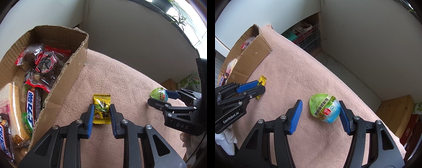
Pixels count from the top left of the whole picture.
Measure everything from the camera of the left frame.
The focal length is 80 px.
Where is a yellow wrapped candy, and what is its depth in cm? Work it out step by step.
Location: (101, 109)
Opposite edges: (101, 124), (102, 94)
Size in pixels = √((102 − 101)² + (124 − 94)²) = 30 px
Real size ≈ 4.7 cm
Distance from the camera = focal length × real size ÷ size in pixels = 80 × 4.7 ÷ 30 = 12.5 cm
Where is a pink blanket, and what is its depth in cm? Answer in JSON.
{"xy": [123, 72], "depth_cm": 16.2}
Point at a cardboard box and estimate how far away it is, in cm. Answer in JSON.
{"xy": [72, 72], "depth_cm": 9.7}
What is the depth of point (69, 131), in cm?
6.2
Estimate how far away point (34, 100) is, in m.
0.082
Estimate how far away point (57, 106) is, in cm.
9.1
